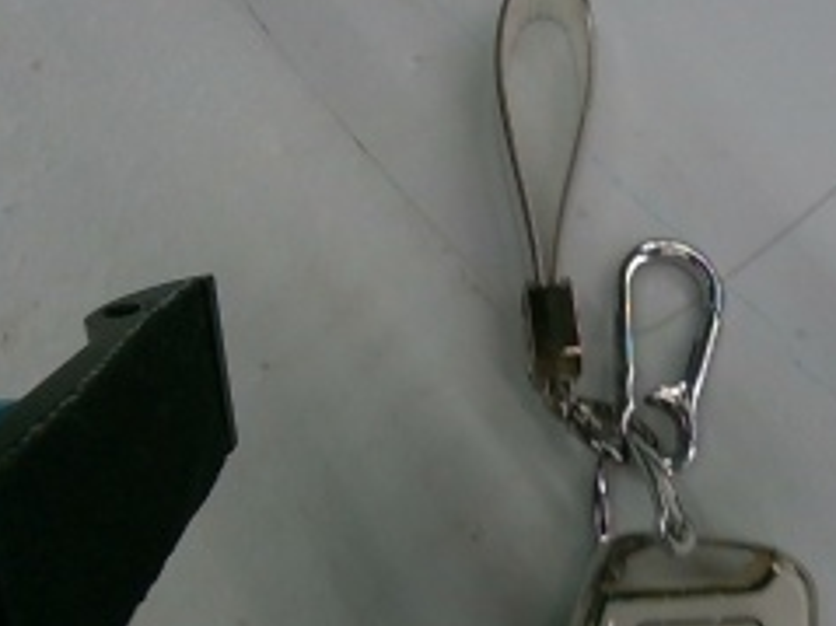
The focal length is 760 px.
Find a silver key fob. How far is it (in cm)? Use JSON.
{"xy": [694, 624], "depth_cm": 11.3}
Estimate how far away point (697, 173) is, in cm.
16.2
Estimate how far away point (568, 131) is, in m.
0.165
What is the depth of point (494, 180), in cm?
16.0
